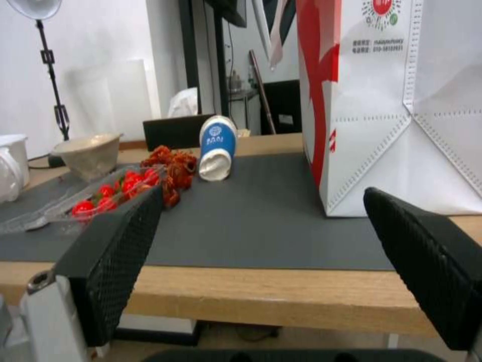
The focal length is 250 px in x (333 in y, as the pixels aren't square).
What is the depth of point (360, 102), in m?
0.286
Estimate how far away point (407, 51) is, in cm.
27.1
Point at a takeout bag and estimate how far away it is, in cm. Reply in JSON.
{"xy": [390, 68], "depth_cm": 27.6}
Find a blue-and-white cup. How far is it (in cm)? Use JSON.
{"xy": [218, 129], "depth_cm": 53.9}
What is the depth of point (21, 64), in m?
0.966
